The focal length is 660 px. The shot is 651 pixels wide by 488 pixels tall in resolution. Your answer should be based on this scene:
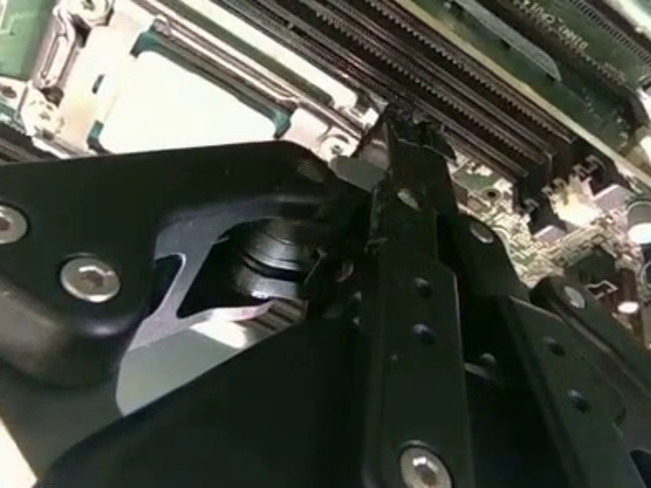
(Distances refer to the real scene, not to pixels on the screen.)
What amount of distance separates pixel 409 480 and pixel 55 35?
0.469ft

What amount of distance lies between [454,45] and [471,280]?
6.2 cm

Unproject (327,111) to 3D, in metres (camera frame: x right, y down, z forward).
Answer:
(0.000, -0.034, 0.166)

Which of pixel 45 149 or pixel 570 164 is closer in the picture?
pixel 570 164

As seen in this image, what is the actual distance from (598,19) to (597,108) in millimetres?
21

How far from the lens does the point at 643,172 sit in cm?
14.1

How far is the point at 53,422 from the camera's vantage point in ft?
0.225

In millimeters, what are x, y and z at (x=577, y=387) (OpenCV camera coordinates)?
(32, 18, 84)

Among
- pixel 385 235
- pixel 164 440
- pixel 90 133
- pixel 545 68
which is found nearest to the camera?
pixel 164 440

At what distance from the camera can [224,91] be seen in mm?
161

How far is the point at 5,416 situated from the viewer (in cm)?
6.7

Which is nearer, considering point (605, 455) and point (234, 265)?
point (605, 455)

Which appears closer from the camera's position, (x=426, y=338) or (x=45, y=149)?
(x=426, y=338)

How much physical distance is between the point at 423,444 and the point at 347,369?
0.016 m

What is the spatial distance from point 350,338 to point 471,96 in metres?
0.088

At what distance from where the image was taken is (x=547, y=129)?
158 millimetres

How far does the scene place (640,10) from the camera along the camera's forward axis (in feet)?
0.192

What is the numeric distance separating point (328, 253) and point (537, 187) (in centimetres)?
7.4

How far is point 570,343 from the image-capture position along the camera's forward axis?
9.3 centimetres

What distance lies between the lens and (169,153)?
0.097 meters

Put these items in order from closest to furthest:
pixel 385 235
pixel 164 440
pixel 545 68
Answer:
pixel 164 440 < pixel 385 235 < pixel 545 68

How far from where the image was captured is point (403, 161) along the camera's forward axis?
0.131m

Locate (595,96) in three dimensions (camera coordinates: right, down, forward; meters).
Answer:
(0.059, -0.032, 0.139)
